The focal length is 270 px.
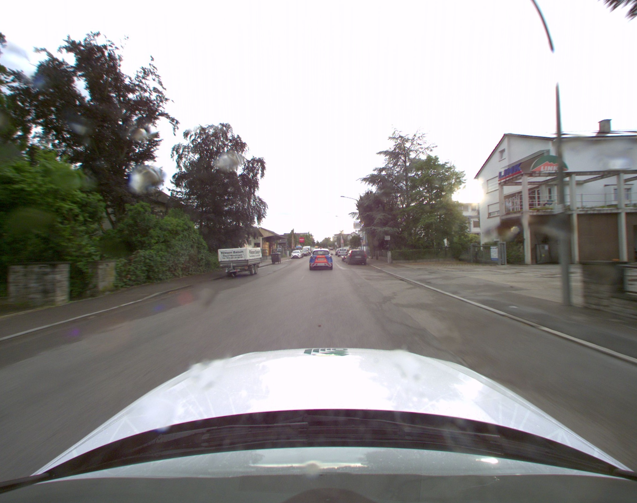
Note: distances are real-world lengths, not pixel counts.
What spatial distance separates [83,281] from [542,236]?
29.0m

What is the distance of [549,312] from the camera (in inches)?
234

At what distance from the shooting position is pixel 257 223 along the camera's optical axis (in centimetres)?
2409

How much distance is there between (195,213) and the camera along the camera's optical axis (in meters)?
23.9

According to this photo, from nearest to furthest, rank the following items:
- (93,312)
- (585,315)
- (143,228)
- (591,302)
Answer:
(585,315) → (591,302) → (93,312) → (143,228)

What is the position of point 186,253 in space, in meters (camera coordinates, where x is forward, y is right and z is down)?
(16.27, -7.99, 0.11)

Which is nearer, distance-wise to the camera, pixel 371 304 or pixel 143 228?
pixel 371 304

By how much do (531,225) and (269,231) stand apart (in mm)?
58504

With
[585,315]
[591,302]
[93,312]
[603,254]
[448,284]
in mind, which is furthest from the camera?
[603,254]

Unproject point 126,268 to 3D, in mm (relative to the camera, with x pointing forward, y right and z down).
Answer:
(11690, -8322, 724)

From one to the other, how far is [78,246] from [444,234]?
24.7m

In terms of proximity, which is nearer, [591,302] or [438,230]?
[591,302]

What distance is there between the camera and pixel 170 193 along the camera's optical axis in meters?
29.3

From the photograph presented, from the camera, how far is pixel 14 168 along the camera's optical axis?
9.00 metres

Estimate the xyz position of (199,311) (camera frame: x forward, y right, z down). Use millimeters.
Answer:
(7424, -3284, 1613)

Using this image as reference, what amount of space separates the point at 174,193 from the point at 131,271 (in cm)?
2070

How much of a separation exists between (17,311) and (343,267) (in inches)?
716

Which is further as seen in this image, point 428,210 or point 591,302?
point 428,210

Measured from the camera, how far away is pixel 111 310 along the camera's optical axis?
8.05 metres

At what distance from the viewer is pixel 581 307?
20.3 ft

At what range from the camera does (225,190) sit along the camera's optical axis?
2240 centimetres

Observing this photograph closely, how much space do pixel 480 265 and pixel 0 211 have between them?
81.1 feet

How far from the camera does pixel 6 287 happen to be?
9083 mm
